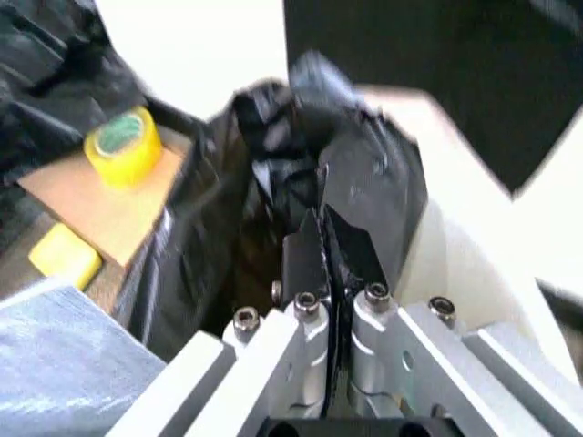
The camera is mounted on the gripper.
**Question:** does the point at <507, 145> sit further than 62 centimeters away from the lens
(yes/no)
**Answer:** no

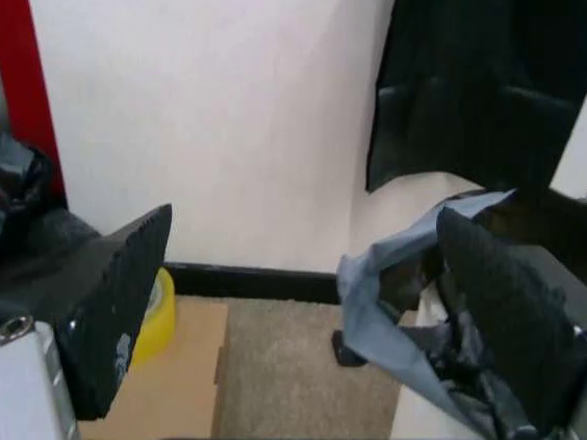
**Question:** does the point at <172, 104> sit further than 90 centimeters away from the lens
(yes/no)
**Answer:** no

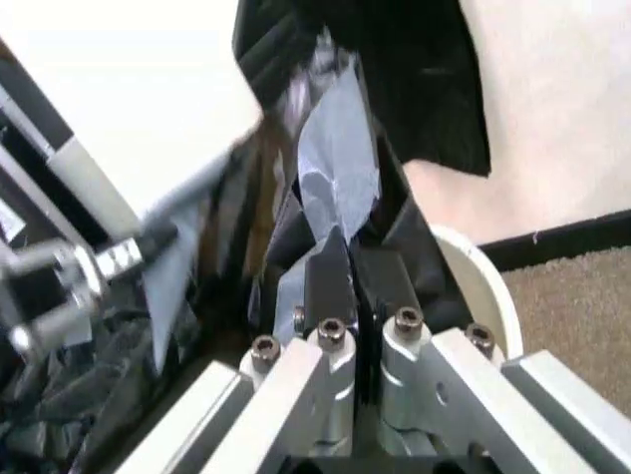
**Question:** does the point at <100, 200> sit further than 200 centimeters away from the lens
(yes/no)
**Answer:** no

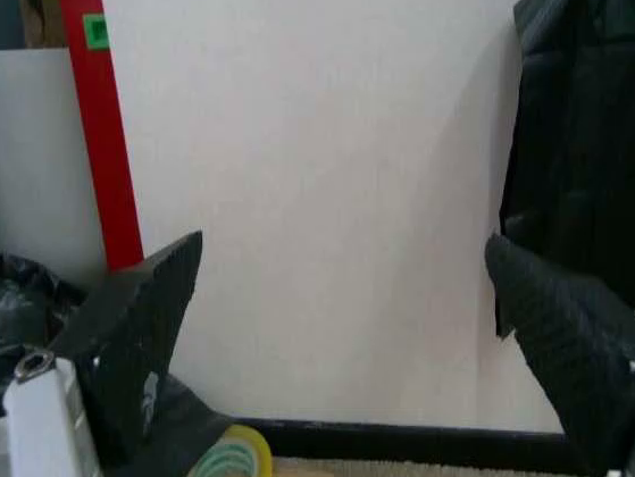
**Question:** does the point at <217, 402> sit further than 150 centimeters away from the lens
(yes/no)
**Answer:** no

